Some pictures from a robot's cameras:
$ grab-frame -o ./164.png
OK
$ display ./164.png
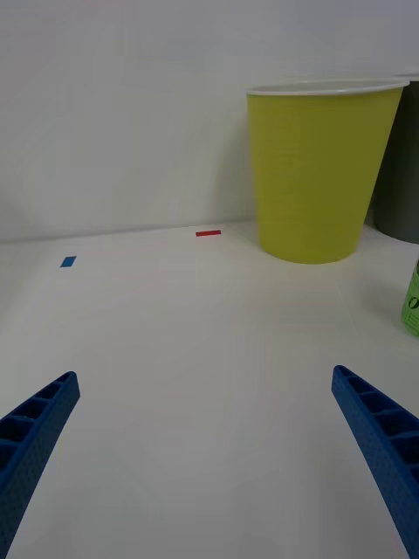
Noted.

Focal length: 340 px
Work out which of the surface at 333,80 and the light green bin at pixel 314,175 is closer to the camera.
the light green bin at pixel 314,175

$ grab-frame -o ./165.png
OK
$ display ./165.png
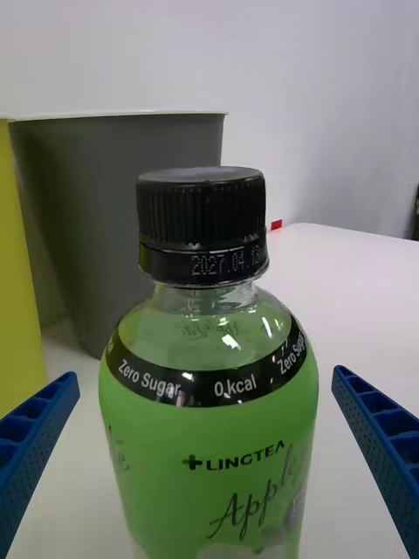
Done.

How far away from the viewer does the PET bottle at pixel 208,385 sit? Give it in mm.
74 mm

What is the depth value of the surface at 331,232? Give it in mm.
744 mm

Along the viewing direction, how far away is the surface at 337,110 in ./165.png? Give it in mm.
814 mm

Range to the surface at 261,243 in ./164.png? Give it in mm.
557 mm

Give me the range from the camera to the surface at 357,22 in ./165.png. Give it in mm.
779 mm

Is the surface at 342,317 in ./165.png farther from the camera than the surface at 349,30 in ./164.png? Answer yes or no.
no

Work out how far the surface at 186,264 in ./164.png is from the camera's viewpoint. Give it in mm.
534 mm

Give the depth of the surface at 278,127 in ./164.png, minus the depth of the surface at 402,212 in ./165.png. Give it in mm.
-941 mm

